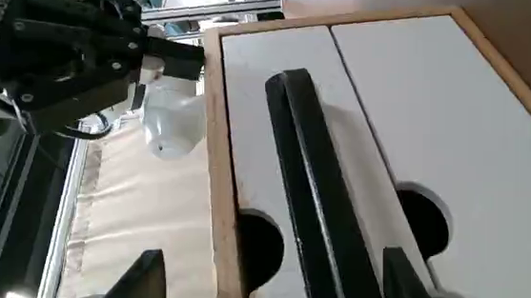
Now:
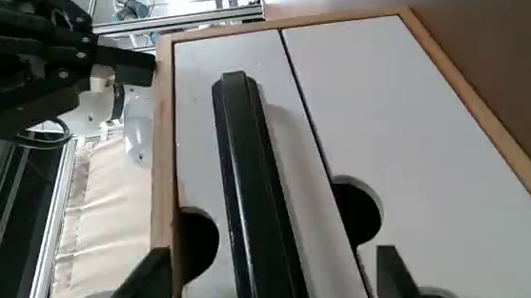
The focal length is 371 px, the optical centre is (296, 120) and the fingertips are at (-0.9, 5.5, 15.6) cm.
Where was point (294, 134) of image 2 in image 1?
[353, 136]
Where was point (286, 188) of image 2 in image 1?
[352, 193]
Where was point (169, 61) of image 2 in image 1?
[217, 54]
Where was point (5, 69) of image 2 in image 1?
[56, 57]
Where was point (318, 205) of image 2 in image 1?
[385, 211]
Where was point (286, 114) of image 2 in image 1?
[344, 115]
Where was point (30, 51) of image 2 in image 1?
[83, 40]
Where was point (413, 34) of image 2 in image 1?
[467, 35]
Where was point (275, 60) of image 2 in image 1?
[327, 58]
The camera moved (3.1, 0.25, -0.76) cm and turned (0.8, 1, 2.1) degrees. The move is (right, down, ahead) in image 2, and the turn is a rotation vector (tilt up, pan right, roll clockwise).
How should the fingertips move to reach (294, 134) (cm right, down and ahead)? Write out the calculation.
Match in image 1: (353, 136)
Lens distortion: small
Without the rotation = (353, 136) rotated by (-0.8, -1, -2.1) degrees = (347, 139)
Shift in x = 347 - 294 = 53 px
Pixels from centre = 347 - 296 = 51 px
Depth = (focal length × move right - pixels from centre × move ahead) / shift = (371 × 3.1 - 51 × (-0.76)) / 53 = (1150.1 - (-38.76)) / 53 = 1188.86 / 53 = 22.4 cm
Right of the camera = (x - centre x) × depth / focal length = (294 - 296) × 22.4 / 371 = -0.1 cm
Down from the camera = (y - centre y) × depth / focal length = (134 - 120) × 22.4 / 371 = 0.8 cm
From the fingertips = (right, down, depth) - fingertips = (-0.1, 0.8, 22.4) - (-0.9, 5.5, 15.6) = (0.8, -4.7, 6.8) cm
If I closed now, would that point be between the fingertips? no
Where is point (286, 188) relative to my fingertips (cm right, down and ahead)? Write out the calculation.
Match in image 1: (352, 193)
Lens distortion: small
Without the rotation = (352, 193) rotated by (-0.8, -1, -2.1) degrees = (348, 196)
Shift in x = 348 - 286 = 62 px
Pixels from centre = 348 - 296 = 52 px
Depth = (focal length × move right - pixels from centre × move ahead) / shift = (371 × 3.1 - 52 × (-0.76)) / 62 = (1150.1 - (-39.52)) / 62 = 1189.62 / 62 = 19.2 cm
Right of the camera = (x - centre x) × depth / focal length = (286 - 296) × 19.2 / 371 = -0.5 cm
Down from the camera = (y - centre y) × depth / focal length = (188 - 120) × 19.2 / 371 = 3.5 cm
From the fingertips = (right, down, depth) - fingertips = (-0.5, 3.5, 19.2) - (-0.9, 5.5, 15.6) = (0.4, -2.0, 3.6) cm
If I closed now, would that point be between the fingertips? no
